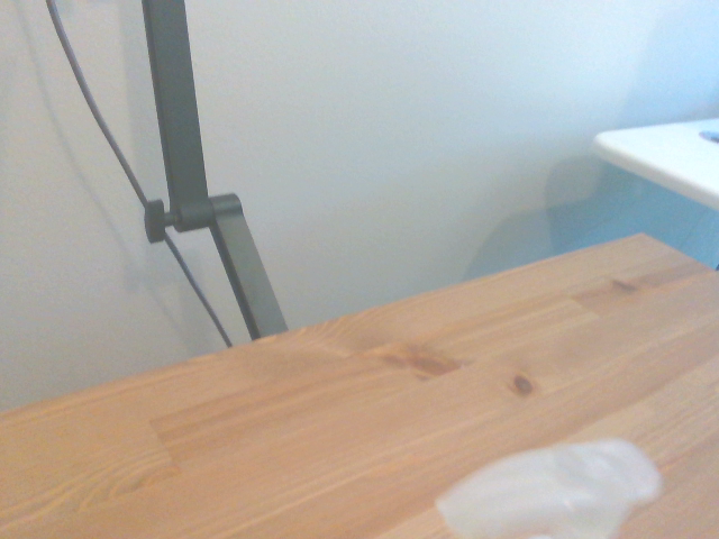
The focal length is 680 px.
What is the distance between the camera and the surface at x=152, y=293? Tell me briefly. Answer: Its depth is about 78.2 cm.
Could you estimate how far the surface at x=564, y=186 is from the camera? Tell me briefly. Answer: Approximately 113.5 cm.
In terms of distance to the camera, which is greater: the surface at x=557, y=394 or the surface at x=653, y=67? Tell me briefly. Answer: The more distant is the surface at x=653, y=67.
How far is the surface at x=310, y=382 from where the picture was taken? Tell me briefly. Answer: Looks like 43.9 cm.
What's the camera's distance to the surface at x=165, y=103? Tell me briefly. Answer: Around 50.4 cm.
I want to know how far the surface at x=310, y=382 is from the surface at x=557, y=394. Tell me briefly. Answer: Roughly 16.8 cm in a straight line.
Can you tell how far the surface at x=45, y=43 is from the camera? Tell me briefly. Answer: Roughly 58.0 cm.
